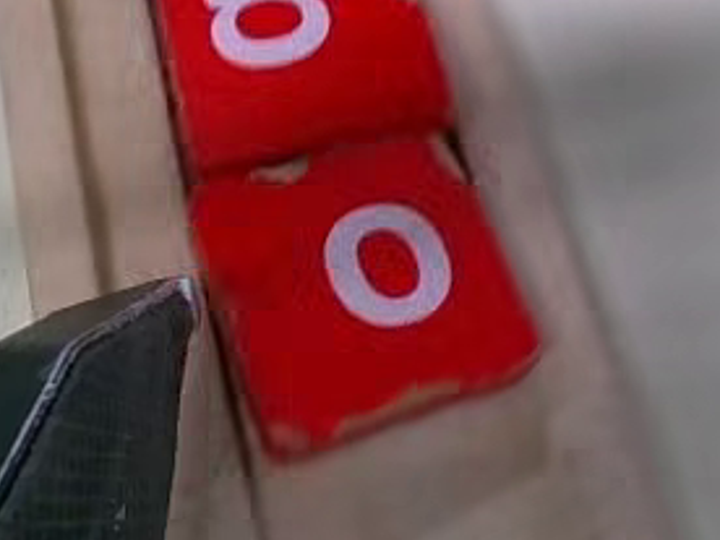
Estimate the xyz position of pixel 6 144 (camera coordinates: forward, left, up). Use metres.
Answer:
(0.124, 0.041, 0.015)

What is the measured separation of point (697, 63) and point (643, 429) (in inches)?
1.97

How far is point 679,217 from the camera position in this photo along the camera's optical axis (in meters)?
0.120

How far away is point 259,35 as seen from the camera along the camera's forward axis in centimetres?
12.1

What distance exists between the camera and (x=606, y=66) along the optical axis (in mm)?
129

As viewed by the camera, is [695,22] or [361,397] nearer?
[361,397]

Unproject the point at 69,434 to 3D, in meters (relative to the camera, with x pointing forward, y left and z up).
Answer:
(0.072, 0.020, -0.011)

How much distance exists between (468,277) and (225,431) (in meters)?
0.030

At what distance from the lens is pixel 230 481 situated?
10.5 centimetres

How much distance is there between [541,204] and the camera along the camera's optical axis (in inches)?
4.70

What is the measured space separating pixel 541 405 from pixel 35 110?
68mm

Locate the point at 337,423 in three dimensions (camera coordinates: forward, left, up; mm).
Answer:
(105, 2, -16)

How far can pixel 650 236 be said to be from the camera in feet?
0.389

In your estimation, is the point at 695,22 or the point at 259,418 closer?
the point at 259,418

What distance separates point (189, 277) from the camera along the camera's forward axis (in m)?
0.105

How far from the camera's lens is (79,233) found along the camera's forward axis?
0.117 m

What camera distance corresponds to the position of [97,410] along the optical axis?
7.7 cm

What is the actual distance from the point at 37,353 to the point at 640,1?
0.093 meters
